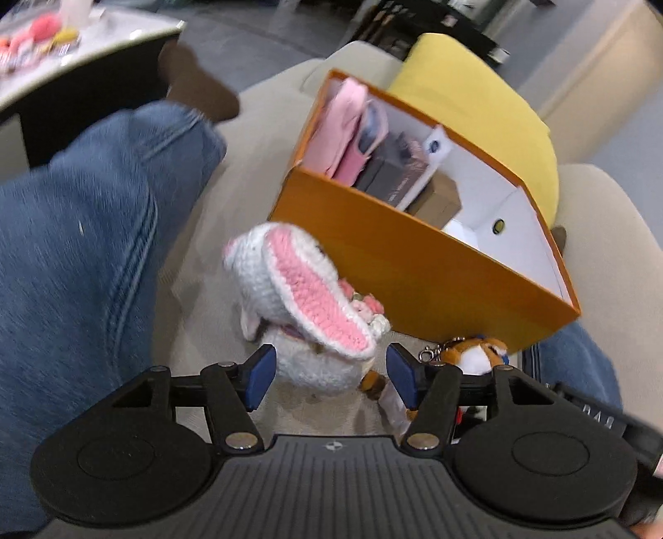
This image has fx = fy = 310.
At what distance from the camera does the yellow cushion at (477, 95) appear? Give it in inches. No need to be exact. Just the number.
18
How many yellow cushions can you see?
Just one.
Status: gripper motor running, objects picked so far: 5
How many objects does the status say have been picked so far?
The status says 5 objects have been picked so far.
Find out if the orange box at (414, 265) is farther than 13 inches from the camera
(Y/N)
N.
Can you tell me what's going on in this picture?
A black gripper with blue tips is pointed at a crocheted bunny sitting on a light-coloured seat, beside an open box of small items and a person in jeans.
